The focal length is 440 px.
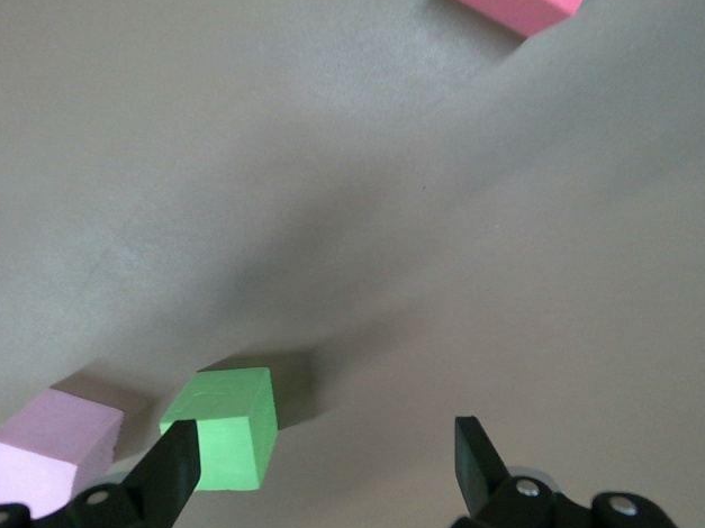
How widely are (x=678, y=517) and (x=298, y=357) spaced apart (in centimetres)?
35.3

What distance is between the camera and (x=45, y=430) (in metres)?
0.312

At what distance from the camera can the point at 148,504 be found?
114 mm

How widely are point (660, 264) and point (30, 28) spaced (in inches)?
17.00

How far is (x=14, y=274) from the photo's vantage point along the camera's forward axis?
0.316 meters

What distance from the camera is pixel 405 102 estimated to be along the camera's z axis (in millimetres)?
268

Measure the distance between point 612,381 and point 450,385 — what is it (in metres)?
0.123

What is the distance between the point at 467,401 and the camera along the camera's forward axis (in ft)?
1.104

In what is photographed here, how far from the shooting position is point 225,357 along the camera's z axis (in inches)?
13.11

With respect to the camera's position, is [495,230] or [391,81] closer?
[391,81]

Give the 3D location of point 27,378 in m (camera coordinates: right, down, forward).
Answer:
(-0.259, 0.091, 0.345)

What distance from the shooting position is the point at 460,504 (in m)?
0.371

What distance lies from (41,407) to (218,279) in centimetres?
17.2

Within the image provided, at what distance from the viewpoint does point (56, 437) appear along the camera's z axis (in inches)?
12.19

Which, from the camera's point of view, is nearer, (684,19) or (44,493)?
(684,19)

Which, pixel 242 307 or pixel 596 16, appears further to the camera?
pixel 242 307

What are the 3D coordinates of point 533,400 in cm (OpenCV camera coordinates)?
(14.1, 10.6, 33.4)

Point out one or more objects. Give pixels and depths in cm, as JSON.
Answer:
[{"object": "green block", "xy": [225, 428], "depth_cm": 28.2}]
